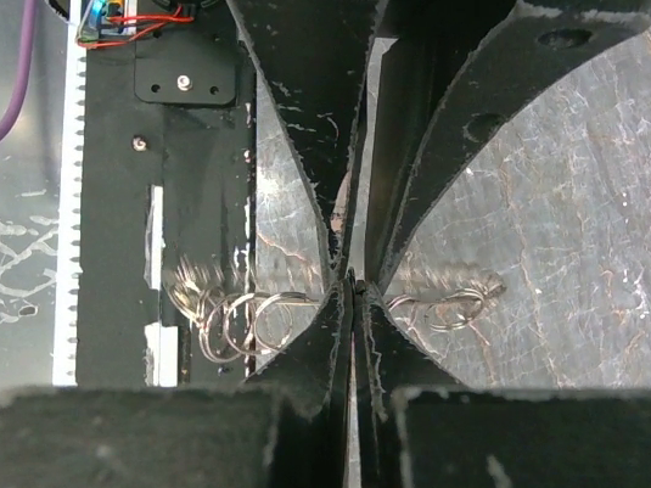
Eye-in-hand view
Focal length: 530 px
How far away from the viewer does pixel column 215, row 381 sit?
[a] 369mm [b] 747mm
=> a
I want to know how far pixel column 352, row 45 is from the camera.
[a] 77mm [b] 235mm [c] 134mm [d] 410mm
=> a
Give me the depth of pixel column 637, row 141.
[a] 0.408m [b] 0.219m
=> a
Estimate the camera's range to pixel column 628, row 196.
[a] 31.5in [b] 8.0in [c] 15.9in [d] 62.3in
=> c
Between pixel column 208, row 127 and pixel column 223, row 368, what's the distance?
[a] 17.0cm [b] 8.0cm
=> a
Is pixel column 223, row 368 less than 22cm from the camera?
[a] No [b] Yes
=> a
